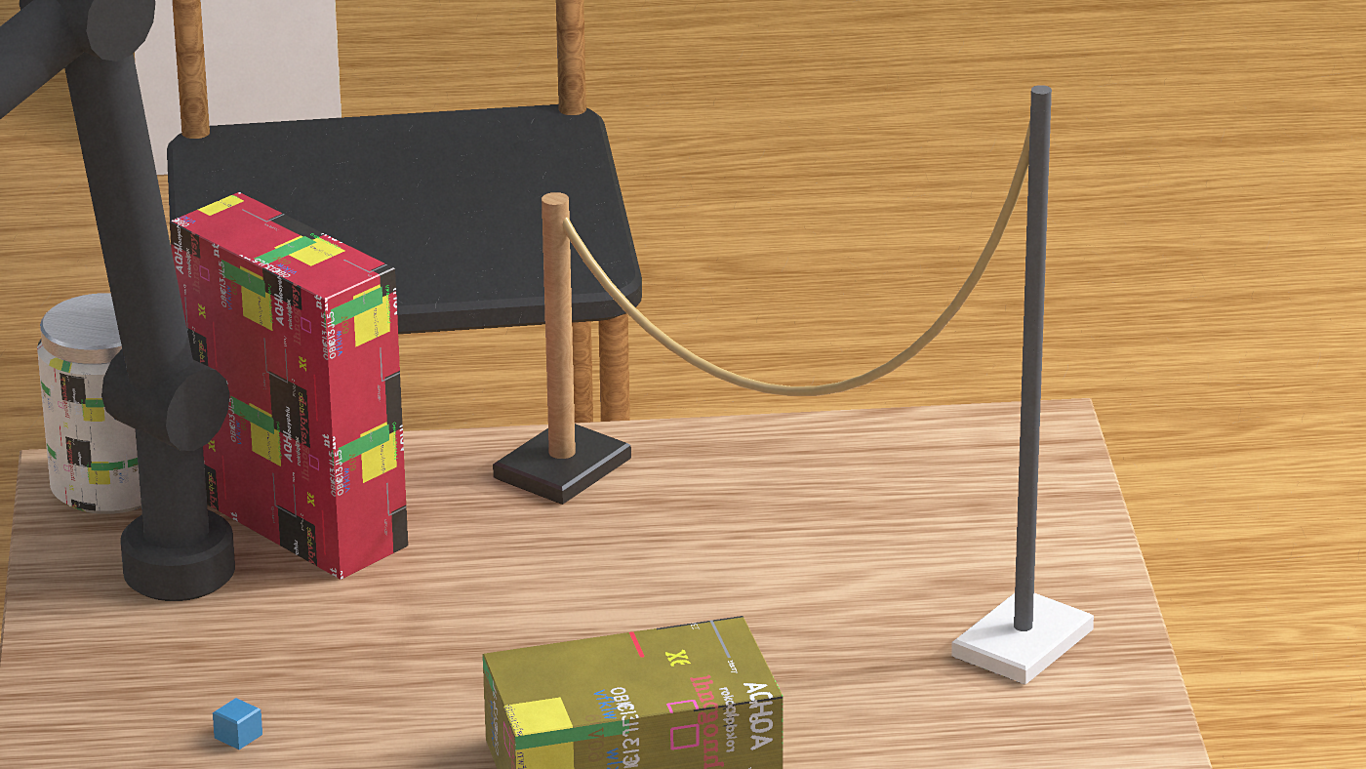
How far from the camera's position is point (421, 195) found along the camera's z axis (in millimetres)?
4274

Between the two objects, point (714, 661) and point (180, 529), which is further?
point (180, 529)

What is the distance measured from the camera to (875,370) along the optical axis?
2.92 metres

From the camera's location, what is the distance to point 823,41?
5.66 meters

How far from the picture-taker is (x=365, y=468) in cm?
300.0

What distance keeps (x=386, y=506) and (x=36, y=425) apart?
6.078 ft

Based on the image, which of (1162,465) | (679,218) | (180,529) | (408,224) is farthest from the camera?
(679,218)

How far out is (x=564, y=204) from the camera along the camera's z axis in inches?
119.55

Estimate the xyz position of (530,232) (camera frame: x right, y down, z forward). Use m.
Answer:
(-0.146, -0.146, 4.203)

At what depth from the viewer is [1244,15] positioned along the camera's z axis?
5717mm

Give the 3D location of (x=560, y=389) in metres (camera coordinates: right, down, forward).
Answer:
(-0.087, 0.004, 3.106)

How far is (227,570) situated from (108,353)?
0.17 m

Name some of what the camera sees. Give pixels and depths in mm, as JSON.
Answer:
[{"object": "box", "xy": [298, 382], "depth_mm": 2972}]

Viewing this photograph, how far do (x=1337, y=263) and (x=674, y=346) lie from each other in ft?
7.31

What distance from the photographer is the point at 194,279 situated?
3.02 metres

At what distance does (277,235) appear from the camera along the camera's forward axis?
117.88 inches

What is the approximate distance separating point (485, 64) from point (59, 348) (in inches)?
102.34

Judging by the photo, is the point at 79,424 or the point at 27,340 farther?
the point at 27,340
